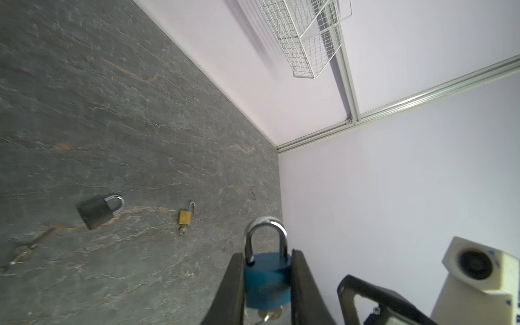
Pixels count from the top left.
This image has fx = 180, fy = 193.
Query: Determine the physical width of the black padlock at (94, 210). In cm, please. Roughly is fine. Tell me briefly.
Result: About 4 centimeters, judging by the image.
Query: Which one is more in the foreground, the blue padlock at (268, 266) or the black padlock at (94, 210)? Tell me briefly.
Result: The nearer one is the blue padlock.
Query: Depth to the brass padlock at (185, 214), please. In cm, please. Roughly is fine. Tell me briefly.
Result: It's 37 centimeters away.
